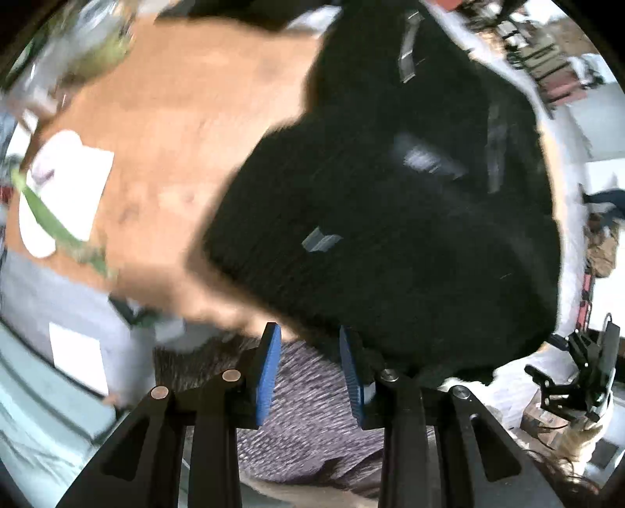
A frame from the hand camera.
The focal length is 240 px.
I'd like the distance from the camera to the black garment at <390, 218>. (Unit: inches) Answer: 9.0 in from the camera.
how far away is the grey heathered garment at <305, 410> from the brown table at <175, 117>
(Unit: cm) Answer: Just about 37.8 cm.
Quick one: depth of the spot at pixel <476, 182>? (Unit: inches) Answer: 10.5 in from the camera.
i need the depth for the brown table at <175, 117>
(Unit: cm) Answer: It's about 20.6 cm away.
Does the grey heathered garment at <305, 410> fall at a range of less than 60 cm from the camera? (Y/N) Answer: Y
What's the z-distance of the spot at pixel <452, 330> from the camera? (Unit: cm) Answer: About 24.9 cm from the camera.
